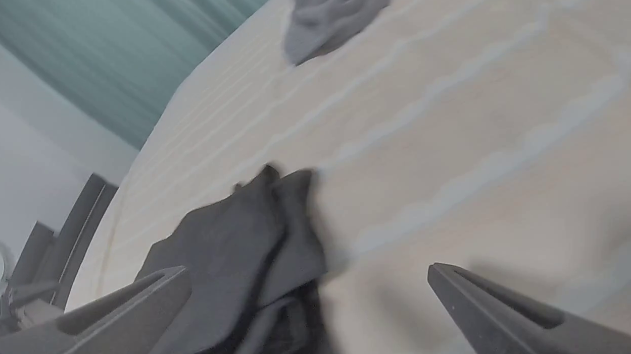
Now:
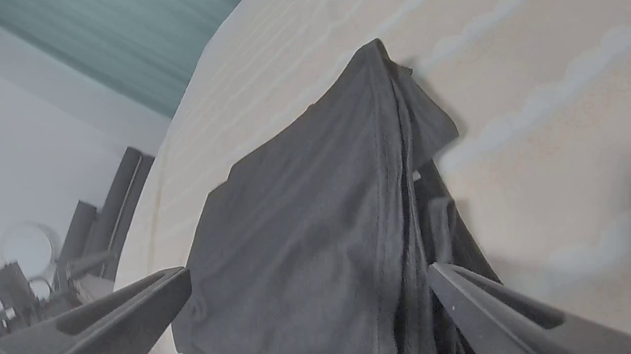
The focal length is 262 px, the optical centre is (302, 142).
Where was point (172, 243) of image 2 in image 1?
[118, 285]
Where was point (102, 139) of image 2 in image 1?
[67, 162]
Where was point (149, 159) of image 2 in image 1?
[111, 190]
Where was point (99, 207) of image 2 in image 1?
[57, 231]
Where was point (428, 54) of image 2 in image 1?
[332, 156]
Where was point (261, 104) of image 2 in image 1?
[207, 167]
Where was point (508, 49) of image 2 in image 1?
[392, 163]
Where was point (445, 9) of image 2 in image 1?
[356, 112]
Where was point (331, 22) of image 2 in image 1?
[273, 100]
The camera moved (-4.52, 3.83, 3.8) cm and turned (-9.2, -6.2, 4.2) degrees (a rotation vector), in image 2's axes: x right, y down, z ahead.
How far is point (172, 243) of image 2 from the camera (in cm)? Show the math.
In image 1: (118, 285)
Lens distortion: too large to triangulate
Depth by eye ≈ 42.4 cm
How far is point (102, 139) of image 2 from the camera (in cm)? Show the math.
In image 1: (67, 162)
Lens distortion: too large to triangulate
Depth by eye ≈ 206.1 cm
